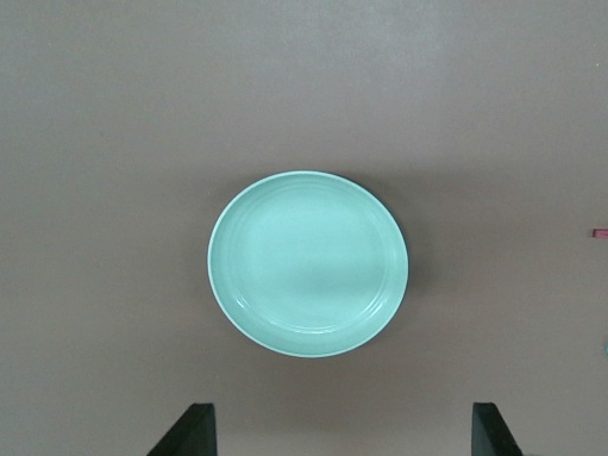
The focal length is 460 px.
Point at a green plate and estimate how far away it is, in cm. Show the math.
Pixel: (307, 253)
Endpoints: (208, 264), (407, 264)
Size in the image = 407 - 208 = 199 px
Physical size: about 19.6 cm
Depth = focal length * physical size / size in the image = 460 * 19.6 / 199 = 45.3 cm
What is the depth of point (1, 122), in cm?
43.1
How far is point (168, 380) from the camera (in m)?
0.522
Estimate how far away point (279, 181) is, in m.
0.437
